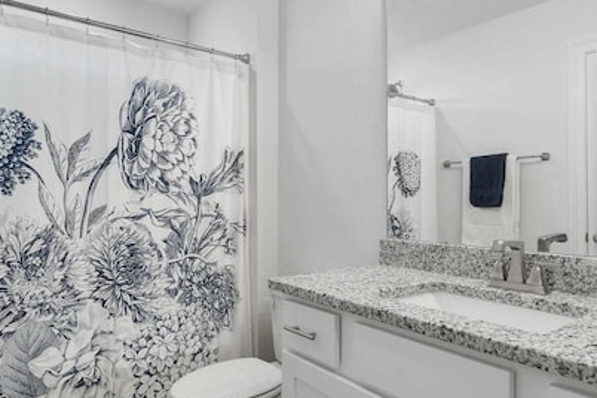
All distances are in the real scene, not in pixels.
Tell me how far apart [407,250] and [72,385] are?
1.44m

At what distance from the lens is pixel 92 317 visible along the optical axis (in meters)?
1.72

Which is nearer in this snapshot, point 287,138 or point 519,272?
point 519,272

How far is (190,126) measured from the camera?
6.44 ft

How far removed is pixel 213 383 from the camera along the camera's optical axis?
5.20 feet

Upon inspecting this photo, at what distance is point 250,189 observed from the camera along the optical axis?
7.19 feet

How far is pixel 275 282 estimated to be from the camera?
4.26ft

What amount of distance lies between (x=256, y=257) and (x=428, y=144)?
1.08m

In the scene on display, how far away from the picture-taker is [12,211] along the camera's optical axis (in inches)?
61.2

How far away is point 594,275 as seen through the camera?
109 centimetres

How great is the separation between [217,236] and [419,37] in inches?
49.5

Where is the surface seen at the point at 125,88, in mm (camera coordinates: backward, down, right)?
(-1802, -490, -765)

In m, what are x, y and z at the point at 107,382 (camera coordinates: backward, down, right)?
(-1.76, 0.77, -0.81)

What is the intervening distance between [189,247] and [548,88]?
154 cm

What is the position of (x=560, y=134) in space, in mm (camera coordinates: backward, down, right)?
(-1152, -180, 724)

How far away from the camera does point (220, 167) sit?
6.72 feet

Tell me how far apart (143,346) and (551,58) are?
1.87m

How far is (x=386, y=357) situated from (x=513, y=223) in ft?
1.98

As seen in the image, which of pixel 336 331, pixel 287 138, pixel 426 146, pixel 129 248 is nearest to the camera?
pixel 336 331

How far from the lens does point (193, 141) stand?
6.45 ft

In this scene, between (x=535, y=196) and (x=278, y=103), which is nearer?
(x=535, y=196)

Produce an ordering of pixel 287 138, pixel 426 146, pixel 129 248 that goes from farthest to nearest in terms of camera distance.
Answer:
pixel 287 138 → pixel 129 248 → pixel 426 146

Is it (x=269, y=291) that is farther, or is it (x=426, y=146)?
(x=269, y=291)
